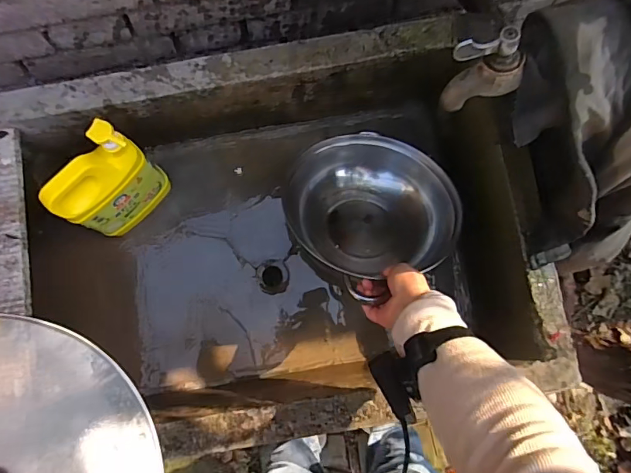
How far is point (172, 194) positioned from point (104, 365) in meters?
0.329

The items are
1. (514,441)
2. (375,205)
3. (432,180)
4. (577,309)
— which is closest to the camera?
(514,441)

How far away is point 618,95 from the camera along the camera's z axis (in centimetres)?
34.9

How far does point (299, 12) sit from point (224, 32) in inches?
4.88

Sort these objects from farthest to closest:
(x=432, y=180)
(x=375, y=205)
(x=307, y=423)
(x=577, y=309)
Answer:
(x=577, y=309) → (x=375, y=205) → (x=432, y=180) → (x=307, y=423)

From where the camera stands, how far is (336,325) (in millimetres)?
801

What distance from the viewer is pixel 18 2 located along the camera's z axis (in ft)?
1.861

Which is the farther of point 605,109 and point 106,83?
point 106,83

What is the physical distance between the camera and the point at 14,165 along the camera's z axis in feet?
1.993

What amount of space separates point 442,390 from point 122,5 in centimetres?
62.4

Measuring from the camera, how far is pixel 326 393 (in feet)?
1.943

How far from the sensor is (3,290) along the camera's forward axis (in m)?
0.574

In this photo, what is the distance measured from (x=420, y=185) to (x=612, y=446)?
105.5 centimetres

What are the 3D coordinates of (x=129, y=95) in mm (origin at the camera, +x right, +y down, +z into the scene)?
(-258, -195, 612)

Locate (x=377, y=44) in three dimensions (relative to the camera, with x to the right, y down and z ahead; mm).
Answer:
(85, -268, 636)

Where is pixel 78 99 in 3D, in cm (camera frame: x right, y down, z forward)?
(-33.2, -19.1, 61.0)

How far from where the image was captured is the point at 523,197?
61.7cm

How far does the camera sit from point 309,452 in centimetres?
97.8

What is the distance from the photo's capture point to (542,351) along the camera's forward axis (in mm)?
607

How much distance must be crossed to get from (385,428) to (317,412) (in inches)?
20.22

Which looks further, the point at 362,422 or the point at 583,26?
the point at 362,422

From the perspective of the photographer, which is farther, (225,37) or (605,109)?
(225,37)

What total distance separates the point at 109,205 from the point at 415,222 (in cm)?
48.6
